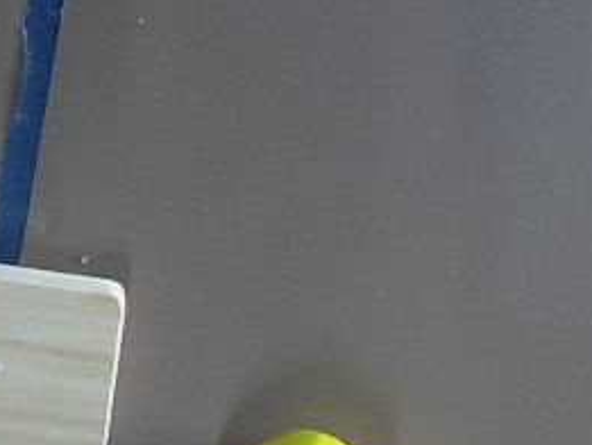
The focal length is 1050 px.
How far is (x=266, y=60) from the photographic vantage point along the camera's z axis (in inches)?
11.42

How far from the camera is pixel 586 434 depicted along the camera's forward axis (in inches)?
12.74

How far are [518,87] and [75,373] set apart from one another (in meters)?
0.147

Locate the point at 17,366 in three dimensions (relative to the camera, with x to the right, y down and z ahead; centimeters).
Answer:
(-7.7, 4.0, 28.6)

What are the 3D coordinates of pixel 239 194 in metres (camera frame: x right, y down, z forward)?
(-0.016, -0.008, 0.296)

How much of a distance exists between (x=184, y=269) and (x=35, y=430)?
0.061 m

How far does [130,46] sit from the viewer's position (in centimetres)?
28.4

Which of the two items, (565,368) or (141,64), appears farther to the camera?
(565,368)

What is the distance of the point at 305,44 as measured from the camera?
291 mm

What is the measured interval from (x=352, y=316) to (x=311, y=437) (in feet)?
0.120

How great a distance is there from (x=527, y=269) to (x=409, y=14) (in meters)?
0.081

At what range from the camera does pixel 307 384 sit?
0.310 metres

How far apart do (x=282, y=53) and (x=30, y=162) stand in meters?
0.077

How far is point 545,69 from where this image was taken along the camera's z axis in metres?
0.301

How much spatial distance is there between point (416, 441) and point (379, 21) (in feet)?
0.402

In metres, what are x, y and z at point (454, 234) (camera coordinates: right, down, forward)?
(0.045, 0.003, 0.307)

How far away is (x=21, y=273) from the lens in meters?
0.287

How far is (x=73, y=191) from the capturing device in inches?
11.42

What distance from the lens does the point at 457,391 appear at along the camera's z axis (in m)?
0.316

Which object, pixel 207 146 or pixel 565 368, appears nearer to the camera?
pixel 207 146
